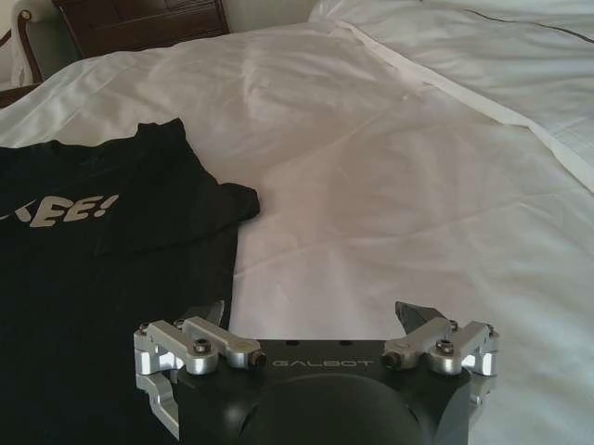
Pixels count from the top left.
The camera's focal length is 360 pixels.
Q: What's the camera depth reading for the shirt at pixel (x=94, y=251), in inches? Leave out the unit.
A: 14.7
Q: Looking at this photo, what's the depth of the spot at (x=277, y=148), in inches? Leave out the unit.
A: 20.3
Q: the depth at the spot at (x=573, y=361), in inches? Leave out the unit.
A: 8.8
